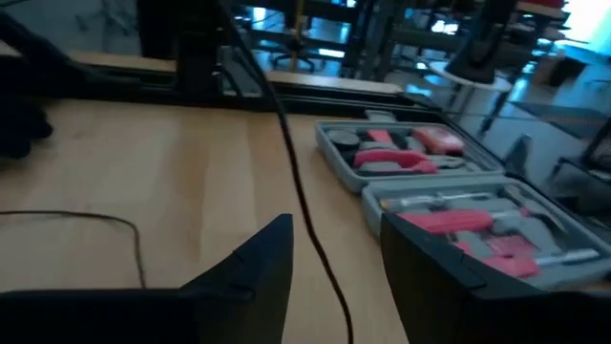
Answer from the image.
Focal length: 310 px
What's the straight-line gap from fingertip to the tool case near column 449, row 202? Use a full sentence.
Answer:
The gap between the jaw tips and the tool case near column 449, row 202 is about 8.7 inches.
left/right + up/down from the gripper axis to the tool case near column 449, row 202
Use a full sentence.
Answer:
In the gripper frame, pointing the fingers straight at the tool case near column 449, row 202 calls for a shift of 4.8 inches to the right and 2.9 inches down.
